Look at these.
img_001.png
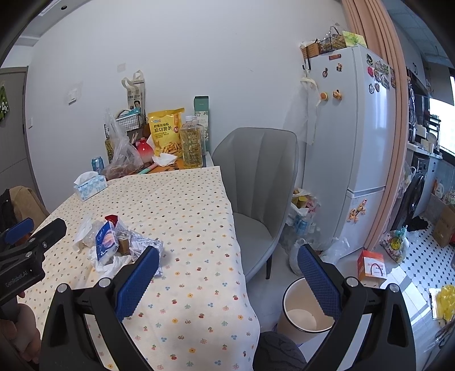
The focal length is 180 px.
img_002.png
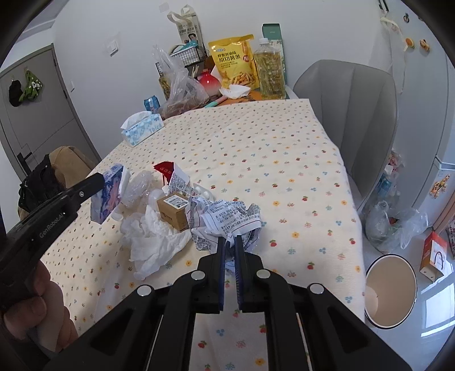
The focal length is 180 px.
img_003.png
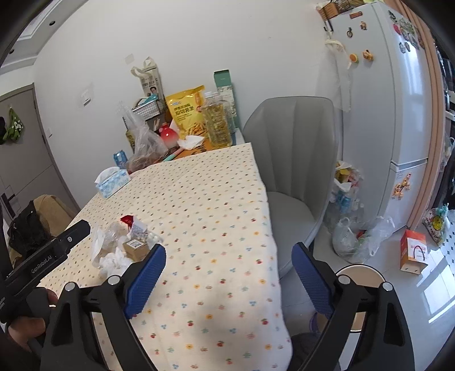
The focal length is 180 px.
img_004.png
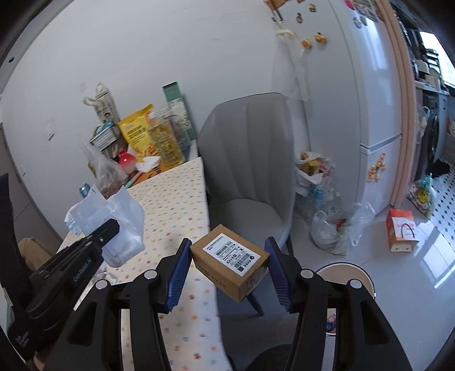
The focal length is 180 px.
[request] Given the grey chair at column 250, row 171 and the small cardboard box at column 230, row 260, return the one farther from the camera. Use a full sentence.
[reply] Comparing how far the grey chair at column 250, row 171 and the small cardboard box at column 230, row 260 are from the camera, the farther is the grey chair.
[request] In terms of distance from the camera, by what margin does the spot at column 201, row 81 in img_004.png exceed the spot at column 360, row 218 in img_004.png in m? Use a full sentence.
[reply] The additional distance from the camera to the spot at column 201, row 81 in img_004.png, beyond the spot at column 360, row 218 in img_004.png, is 0.156m.
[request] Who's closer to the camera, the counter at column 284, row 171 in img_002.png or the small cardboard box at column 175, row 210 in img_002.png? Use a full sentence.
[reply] Between the counter at column 284, row 171 in img_002.png and the small cardboard box at column 175, row 210 in img_002.png, the one closer to the camera is the small cardboard box.
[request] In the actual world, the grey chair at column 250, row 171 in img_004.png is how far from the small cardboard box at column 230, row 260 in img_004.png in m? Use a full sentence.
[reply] A straight line from the grey chair at column 250, row 171 in img_004.png to the small cardboard box at column 230, row 260 in img_004.png would be 0.689m long.
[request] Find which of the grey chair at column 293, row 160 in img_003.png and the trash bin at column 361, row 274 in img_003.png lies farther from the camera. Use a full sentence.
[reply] From the camera's viewpoint, the farther of the grey chair at column 293, row 160 in img_003.png and the trash bin at column 361, row 274 in img_003.png is the grey chair.
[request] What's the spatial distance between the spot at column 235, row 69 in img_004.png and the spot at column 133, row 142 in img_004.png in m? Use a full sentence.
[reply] The distance from the spot at column 235, row 69 in img_004.png to the spot at column 133, row 142 in img_004.png is 0.703m.
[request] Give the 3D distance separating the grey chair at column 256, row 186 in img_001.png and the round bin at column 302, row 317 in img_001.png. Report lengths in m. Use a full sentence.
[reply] Between the grey chair at column 256, row 186 in img_001.png and the round bin at column 302, row 317 in img_001.png, the distance is 0.682m.
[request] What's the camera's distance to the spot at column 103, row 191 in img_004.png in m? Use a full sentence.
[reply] By my estimate, the spot at column 103, row 191 in img_004.png is 0.641m from the camera.
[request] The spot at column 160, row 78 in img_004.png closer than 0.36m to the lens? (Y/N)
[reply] N
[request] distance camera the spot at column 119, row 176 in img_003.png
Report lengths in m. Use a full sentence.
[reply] The spot at column 119, row 176 in img_003.png lies at roughly 0.578m from the camera.
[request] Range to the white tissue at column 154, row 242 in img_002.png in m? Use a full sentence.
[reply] Looking through the camera, the white tissue at column 154, row 242 in img_002.png is about 0.172m away.
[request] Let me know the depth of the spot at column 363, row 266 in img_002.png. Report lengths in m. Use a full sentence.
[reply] The spot at column 363, row 266 in img_002.png is at a depth of 0.127m.
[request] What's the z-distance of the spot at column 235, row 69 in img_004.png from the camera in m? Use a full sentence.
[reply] From the lens, the spot at column 235, row 69 in img_004.png is about 0.828m away.
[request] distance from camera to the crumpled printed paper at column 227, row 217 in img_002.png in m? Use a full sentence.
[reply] Seen from the camera, the crumpled printed paper at column 227, row 217 in img_002.png lies at a depth of 0.138m.
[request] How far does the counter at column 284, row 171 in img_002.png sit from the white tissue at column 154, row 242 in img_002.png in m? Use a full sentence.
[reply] Taking depth into account, the white tissue at column 154, row 242 in img_002.png and the counter at column 284, row 171 in img_002.png are 0.199m apart.
